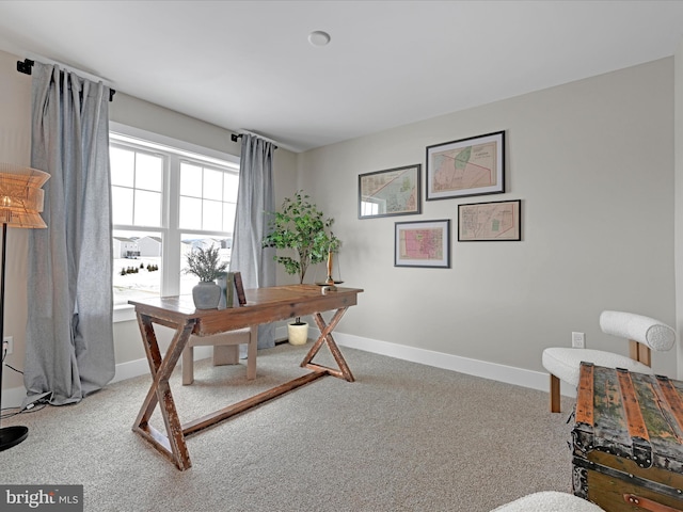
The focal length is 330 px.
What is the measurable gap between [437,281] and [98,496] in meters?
2.90

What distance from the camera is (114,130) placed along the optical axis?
2822 mm

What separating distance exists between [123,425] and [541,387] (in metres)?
3.10

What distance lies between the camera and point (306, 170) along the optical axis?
447 centimetres

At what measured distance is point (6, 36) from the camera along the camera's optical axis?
2.17m

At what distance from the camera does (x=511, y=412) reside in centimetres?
232

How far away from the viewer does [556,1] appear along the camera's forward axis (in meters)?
1.82

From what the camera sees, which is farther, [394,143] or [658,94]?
[394,143]

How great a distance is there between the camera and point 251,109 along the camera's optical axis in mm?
3219

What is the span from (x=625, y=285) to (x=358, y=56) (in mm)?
2568

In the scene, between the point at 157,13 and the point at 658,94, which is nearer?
the point at 157,13

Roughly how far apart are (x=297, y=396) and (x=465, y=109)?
2995 mm

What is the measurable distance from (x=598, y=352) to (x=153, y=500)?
8.65 ft

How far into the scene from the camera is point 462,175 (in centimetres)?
316

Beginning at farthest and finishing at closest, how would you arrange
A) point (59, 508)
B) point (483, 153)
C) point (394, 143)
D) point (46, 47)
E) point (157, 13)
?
point (394, 143) → point (483, 153) → point (46, 47) → point (157, 13) → point (59, 508)

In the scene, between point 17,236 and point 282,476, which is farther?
point 17,236

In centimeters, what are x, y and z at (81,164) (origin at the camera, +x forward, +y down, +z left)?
(256, -71, 202)

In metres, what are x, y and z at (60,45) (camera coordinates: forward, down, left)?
(2.25, -1.44, 1.92)

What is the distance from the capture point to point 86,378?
2.54 meters

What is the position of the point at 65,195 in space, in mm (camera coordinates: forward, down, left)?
(2492, -456, 2088)

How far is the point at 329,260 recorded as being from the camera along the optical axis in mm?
2781

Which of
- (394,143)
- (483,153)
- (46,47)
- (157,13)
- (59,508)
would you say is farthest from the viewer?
(394,143)

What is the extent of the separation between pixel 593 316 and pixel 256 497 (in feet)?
8.65
